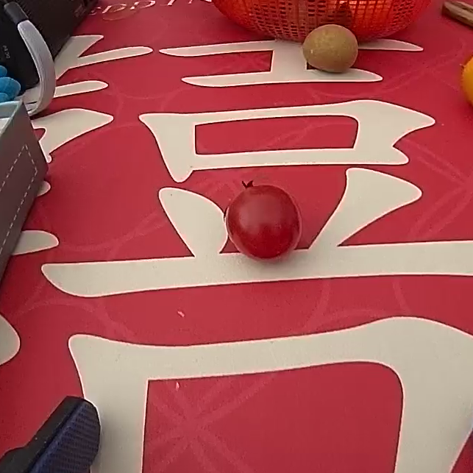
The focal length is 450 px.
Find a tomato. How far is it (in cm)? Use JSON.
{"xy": [262, 221], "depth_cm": 13.2}
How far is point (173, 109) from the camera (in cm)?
19.7
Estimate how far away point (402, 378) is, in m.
0.122
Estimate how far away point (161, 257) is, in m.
0.146
